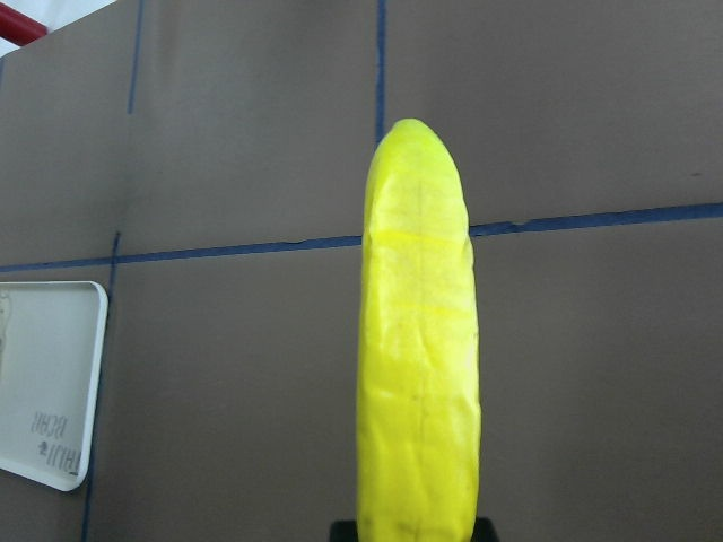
At what distance from the camera does point (526, 151) appear? I need it in m.
=> 0.432 m
Camera-to-point (180, 507) range? I need it in m.
=> 0.566 m
Find out if point (615, 297) is farther than 0.15 m from the camera
=> yes
From the camera, how far is point (342, 484)? I need it in m.
=> 0.470 m
Compared with point (652, 88), is point (368, 522) closer to the camera?
=> yes
